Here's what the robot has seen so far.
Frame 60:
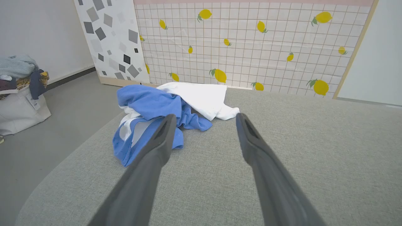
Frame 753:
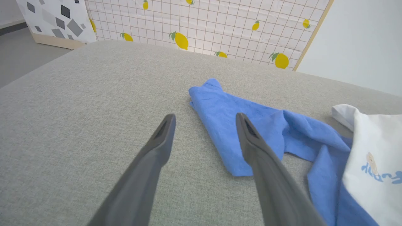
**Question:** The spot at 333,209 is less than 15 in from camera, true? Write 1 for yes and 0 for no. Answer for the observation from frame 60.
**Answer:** 1

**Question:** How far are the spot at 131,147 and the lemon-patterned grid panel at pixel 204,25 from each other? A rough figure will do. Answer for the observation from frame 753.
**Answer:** 32 in or so.

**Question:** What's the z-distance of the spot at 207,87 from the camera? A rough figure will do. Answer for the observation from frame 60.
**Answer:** Roughly 16 in from the viewpoint.

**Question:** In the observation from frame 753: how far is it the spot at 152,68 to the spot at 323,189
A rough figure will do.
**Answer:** Just about 13 in.

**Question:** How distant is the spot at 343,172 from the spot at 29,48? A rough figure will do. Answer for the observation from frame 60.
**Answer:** I'd say 75 in.

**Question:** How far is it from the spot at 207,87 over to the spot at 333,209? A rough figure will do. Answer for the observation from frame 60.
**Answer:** It's about 13 in.

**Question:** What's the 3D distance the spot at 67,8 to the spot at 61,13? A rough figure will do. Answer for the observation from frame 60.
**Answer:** It's about 3 in.

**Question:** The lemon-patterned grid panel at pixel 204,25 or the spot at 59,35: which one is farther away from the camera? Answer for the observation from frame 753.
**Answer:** The spot at 59,35, I'd say.

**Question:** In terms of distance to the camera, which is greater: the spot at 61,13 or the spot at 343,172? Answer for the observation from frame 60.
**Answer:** The spot at 61,13.

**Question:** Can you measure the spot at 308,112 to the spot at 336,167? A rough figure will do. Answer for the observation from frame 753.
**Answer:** approx 4 in

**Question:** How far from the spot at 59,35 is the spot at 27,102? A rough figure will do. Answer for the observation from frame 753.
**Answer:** Close to 45 in.

